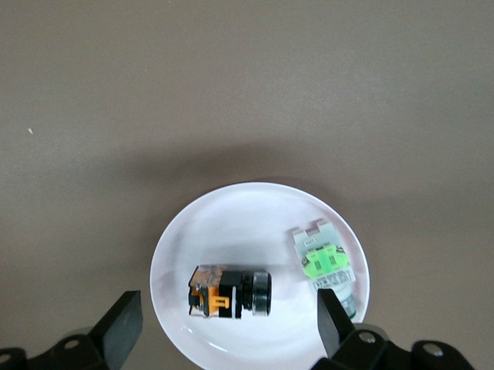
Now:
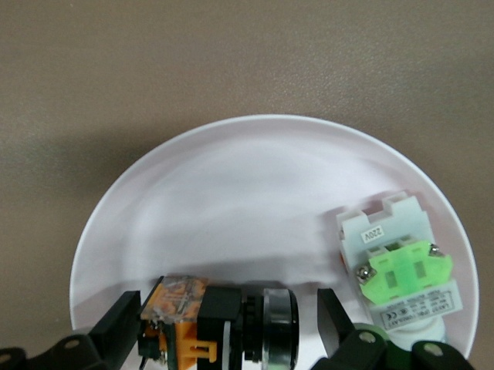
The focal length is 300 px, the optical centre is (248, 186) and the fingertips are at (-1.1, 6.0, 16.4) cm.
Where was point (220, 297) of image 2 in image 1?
[230, 276]
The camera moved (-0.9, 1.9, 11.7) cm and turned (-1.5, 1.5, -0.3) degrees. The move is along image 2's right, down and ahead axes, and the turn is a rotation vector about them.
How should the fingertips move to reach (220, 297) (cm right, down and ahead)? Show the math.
In image 1: (230, 276)
Lens distortion: small
Without the rotation = (230, 276) rotated by (1.5, -1.5, 0.3) degrees = (222, 268)
Shift in y = 268 - 297 = -29 px
Pixels from centre = 268 - 186 = 82 px
Depth = (focal length * move down - pixels from centre * move ahead) / shift = (300 * 1.9 - 82 * 11.7) / (-29) = (570 - 959.4) / (-29) = -389.4 / (-29) = 13.4 cm
Right of the camera = (x - centre x) * depth / focal length = (220 - 248) * 13.4 / 300 = -1.3 cm
Down from the camera = (y - centre y) * depth / focal length = (297 - 186) * 13.4 / 300 = 5.0 cm
From the fingertips = (right, down, depth) - fingertips = (-1.3, 5.0, 13.4) - (-1.1, 6.0, 16.4) = (-0.2, -1.0, -3.0) cm
Would the fingertips close on that exact spot? maybe
